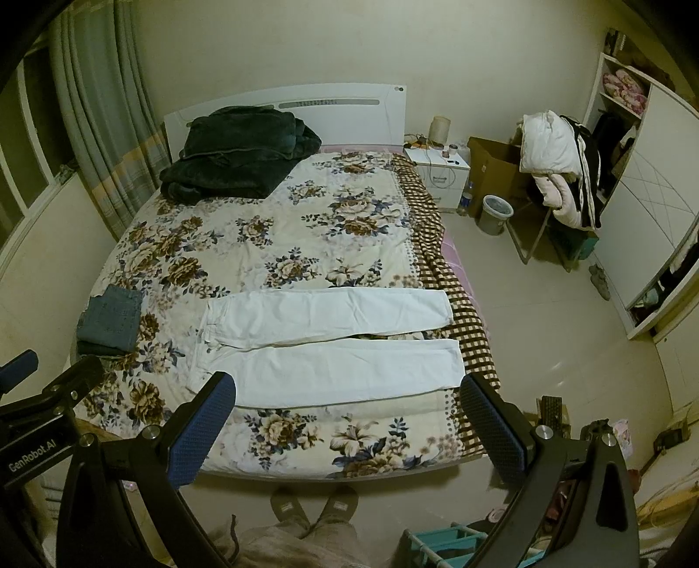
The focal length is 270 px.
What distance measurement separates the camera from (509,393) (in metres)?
1.361

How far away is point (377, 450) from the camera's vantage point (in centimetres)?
77.8

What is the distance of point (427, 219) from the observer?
1376 millimetres

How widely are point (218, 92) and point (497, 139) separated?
104.14 inches

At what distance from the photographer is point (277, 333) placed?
0.975 m

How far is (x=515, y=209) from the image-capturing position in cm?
211.5

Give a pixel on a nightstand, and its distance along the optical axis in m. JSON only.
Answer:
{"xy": [439, 173], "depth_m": 1.975}

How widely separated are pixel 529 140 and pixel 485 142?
0.683m

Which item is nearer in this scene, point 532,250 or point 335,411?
point 335,411

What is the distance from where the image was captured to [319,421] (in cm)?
82.8

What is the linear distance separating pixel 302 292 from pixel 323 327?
18.4 cm

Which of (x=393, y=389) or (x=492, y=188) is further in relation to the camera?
(x=492, y=188)

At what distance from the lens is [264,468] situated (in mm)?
735

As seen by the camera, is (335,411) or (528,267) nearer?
(335,411)

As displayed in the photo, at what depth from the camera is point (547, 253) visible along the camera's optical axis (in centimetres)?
211.7

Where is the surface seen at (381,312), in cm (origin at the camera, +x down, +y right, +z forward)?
(6.1, 13.5, 102.6)

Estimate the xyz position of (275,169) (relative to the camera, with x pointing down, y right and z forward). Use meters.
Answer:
(-0.843, -0.473, 1.597)

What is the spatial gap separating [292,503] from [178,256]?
4.556 ft
